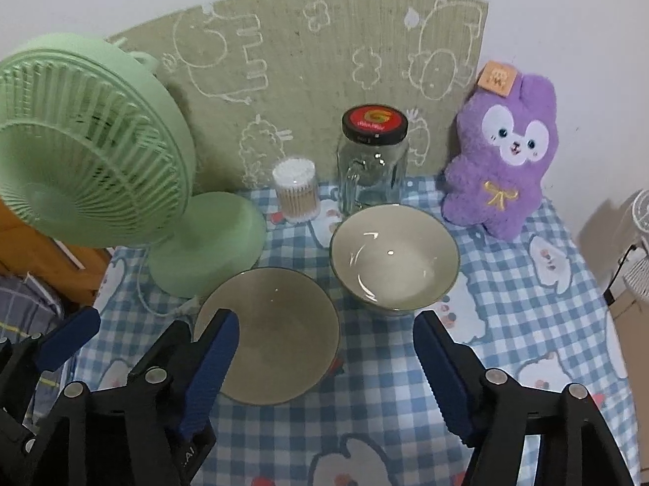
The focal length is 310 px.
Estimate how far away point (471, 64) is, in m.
0.31
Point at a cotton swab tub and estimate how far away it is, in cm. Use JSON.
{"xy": [296, 189], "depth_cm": 35.8}
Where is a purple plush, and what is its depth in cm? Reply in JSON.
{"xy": [500, 164], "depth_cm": 30.6}
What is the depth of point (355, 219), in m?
0.32
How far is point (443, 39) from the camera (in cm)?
28.5
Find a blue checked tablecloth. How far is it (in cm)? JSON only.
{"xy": [377, 400], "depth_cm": 25.7}
